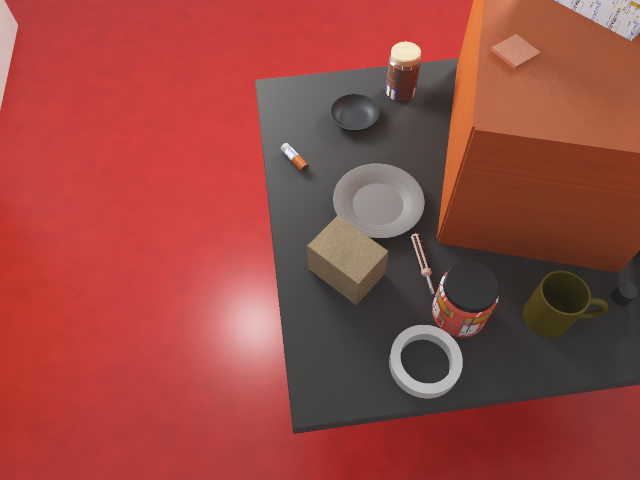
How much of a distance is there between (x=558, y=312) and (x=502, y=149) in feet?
0.814

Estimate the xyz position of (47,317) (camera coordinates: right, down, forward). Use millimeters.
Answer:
(-751, 214, 1574)

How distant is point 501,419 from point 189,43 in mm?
1680

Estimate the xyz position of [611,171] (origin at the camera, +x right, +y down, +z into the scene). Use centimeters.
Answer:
(37.7, -8.9, 73.8)

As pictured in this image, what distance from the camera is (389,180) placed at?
40.31 inches

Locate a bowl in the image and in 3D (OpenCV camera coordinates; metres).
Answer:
[354,112], at (0.067, -0.249, 1.116)

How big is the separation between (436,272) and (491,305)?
15.0 centimetres

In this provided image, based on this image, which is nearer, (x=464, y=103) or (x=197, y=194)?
(x=464, y=103)

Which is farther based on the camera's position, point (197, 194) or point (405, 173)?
point (197, 194)

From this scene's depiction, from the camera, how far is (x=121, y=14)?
2239 millimetres

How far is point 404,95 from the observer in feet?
3.656

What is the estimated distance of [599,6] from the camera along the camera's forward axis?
80.9 cm

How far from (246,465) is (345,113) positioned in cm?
85.7

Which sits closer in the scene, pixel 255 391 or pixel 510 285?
pixel 510 285

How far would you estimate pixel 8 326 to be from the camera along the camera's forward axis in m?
1.561

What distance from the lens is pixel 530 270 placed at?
93.5 cm

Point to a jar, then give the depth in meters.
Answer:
[465, 298], 0.798 meters

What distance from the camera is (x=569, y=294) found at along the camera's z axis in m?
0.868

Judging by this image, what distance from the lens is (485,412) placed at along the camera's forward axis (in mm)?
1424
